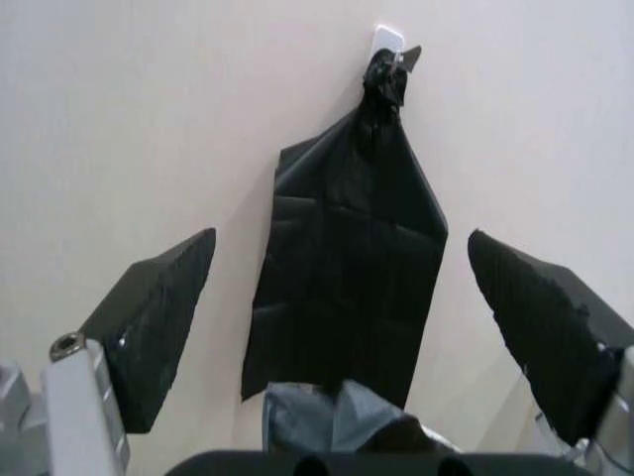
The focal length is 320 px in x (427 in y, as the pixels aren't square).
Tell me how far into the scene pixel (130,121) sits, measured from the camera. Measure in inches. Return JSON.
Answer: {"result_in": 15.8}
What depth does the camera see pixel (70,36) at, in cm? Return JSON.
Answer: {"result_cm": 36.8}
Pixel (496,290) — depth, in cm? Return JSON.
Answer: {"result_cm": 10.8}
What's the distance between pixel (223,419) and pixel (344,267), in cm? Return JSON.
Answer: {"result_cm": 27.5}
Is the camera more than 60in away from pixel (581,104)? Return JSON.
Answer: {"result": false}
